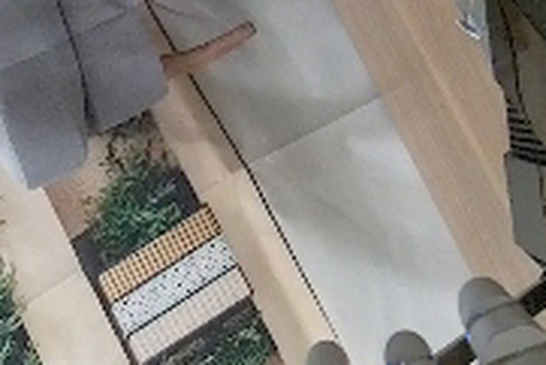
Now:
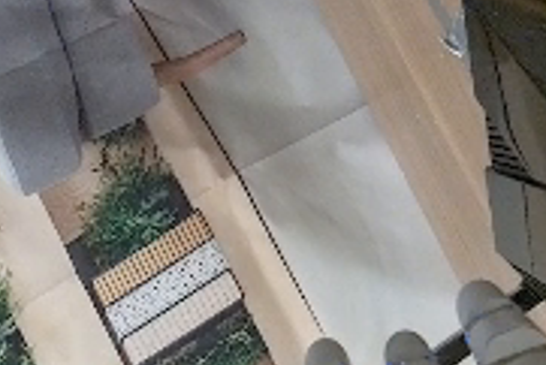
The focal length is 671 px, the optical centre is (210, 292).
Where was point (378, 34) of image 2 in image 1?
[391, 22]
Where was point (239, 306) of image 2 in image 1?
[248, 303]
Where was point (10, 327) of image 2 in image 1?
[14, 323]
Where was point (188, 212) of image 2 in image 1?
[196, 207]
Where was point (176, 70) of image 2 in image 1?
[185, 62]
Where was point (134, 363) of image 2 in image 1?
[140, 360]
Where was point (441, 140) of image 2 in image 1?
[457, 130]
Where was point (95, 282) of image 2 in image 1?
[100, 277]
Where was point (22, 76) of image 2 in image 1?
[28, 69]
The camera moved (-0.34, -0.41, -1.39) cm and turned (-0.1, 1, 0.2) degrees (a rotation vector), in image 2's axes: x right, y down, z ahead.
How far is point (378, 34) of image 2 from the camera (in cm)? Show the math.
In image 1: (391, 22)
Lens distortion: small, but non-square pixels can throw off triangulation
Depth ≈ 51.0 cm
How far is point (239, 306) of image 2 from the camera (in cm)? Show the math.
In image 1: (248, 303)
Lens distortion: small
Without the rotation = (248, 303) rotated by (0.1, -1, -0.2) degrees = (236, 302)
Shift in y = 302 - 306 = -4 px, too small to triangulate
Depth ≈ 64.0 cm
